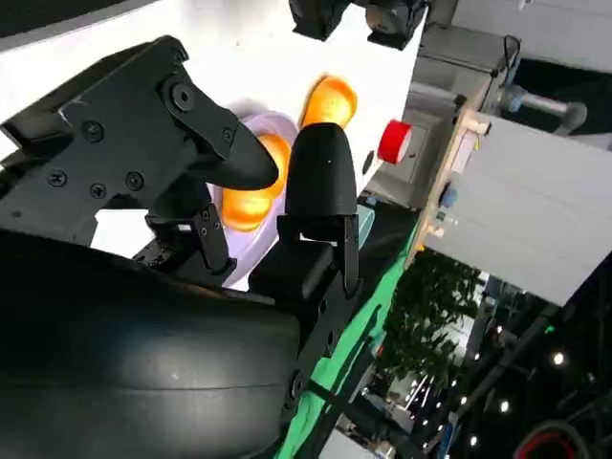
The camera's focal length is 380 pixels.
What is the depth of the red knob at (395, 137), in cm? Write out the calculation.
Real size ~ 9.5 cm
Edge pixels: (386, 162), (401, 122)
Size in the image = sqrt((401 - 386)**2 + (162 - 122)**2) = 43 px
Depth = focal length * real size / size in the image = 380 * 9.5 / 43 = 84.0 cm
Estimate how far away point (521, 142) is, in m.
2.079
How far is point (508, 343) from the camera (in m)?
4.400
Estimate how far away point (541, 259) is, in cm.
248.0
